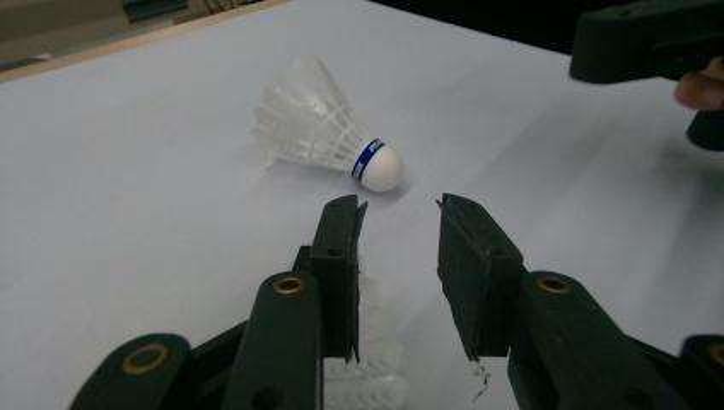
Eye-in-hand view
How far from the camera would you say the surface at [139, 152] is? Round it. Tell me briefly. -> Depth: 24 centimetres.
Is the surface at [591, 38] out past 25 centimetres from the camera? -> no
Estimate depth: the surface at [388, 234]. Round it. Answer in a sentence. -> It's 19 centimetres away.
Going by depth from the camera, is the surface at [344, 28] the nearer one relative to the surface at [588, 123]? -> no
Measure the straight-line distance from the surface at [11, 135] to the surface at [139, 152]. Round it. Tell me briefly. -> Somewhere around 10 centimetres.
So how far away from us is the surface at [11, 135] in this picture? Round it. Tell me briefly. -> Roughly 26 centimetres.
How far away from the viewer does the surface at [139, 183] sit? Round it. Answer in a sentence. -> Its depth is about 22 centimetres.
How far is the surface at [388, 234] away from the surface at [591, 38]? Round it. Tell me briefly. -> Around 11 centimetres.
